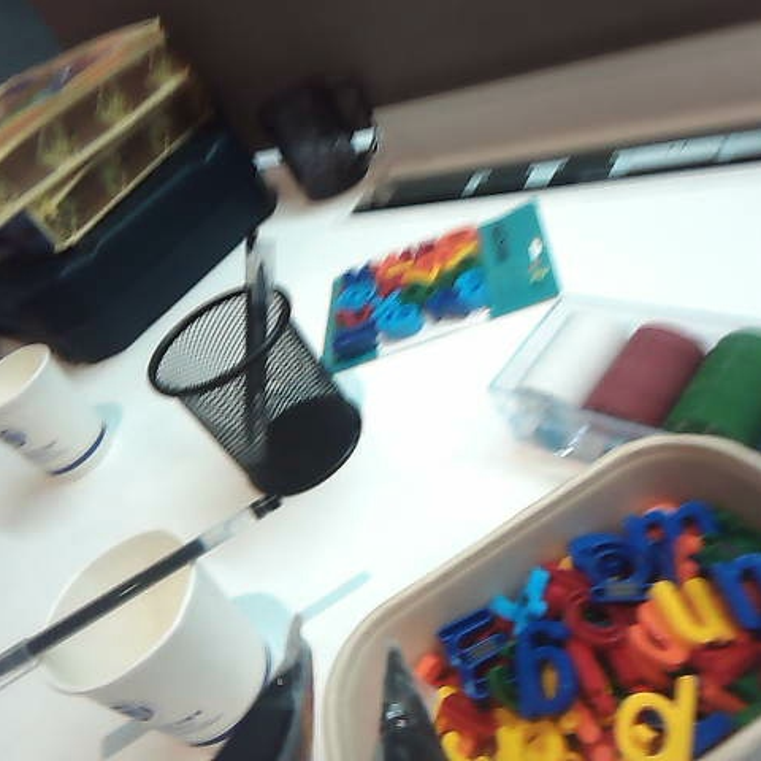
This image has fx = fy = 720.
I want to know the distance between the gripper fingertips and the teal letter card near (x=441, y=278). -> 43.3 centimeters
